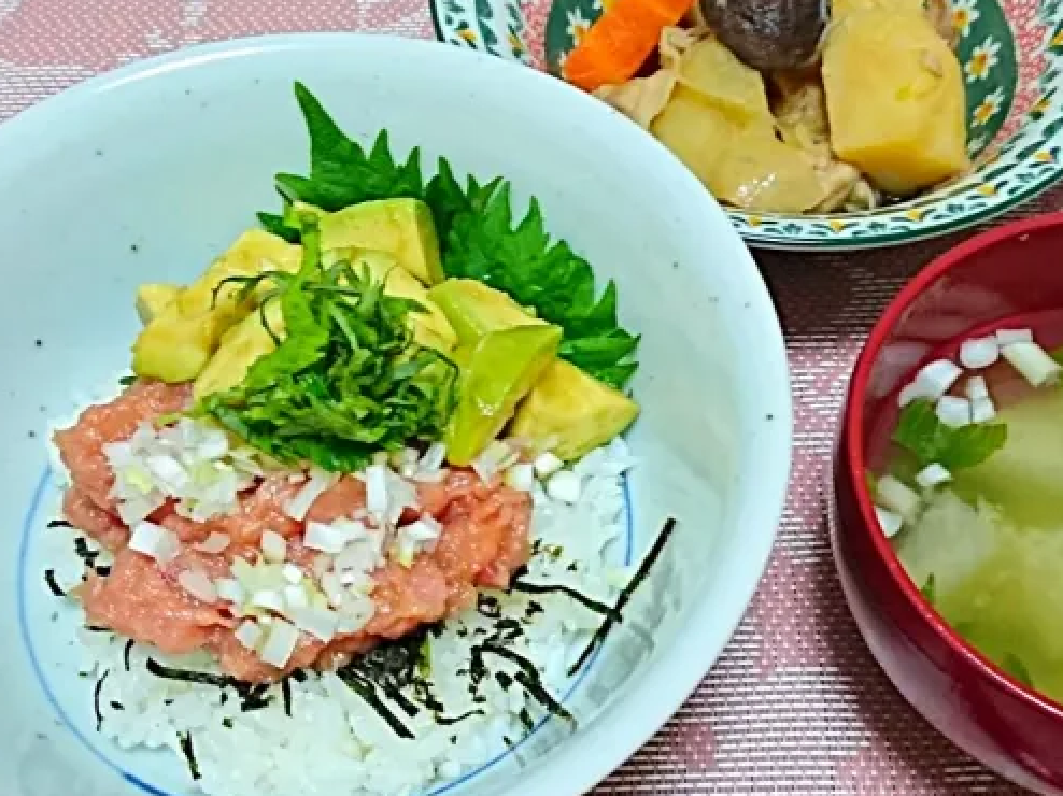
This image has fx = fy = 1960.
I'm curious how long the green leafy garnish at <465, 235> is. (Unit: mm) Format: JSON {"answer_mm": 85}
